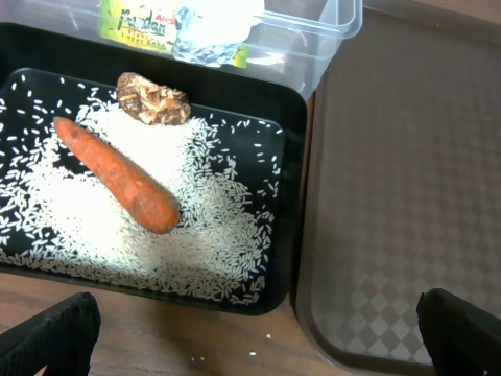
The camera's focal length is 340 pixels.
Is the carrot narrow enough for gripper fingers that max out at 4.6 centimeters?
(1) Yes
(2) No
Answer: (1)
Compared to the black tray at (5, 51), is the carrot down or up on screen?
(1) down
(2) up
Answer: (1)
Seen from the wrist camera, is moving the carrot toward the black tray at (5, 51) a move to the right or to the left?
(1) left
(2) right
Answer: (1)
